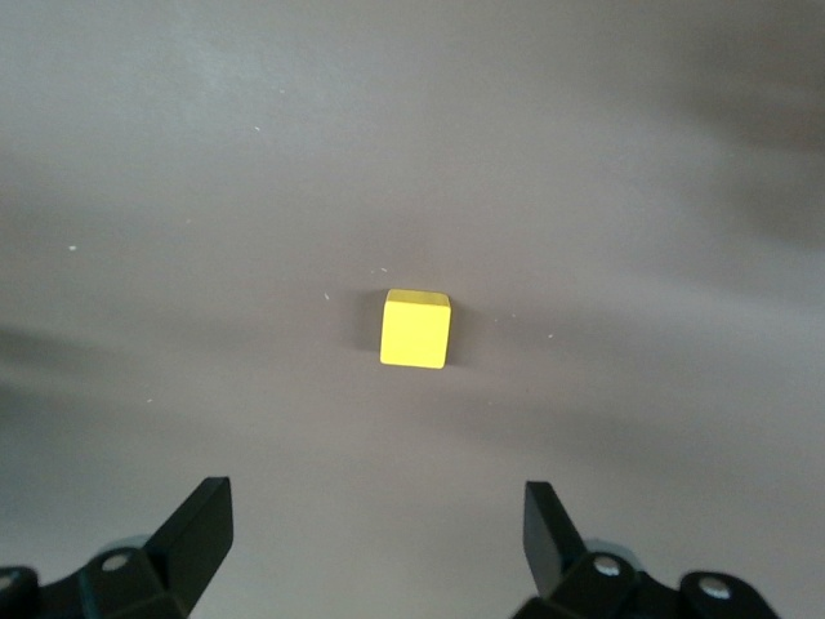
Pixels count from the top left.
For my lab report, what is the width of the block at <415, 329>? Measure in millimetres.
51 mm wide.
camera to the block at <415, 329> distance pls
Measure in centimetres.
37.5 cm from the camera.
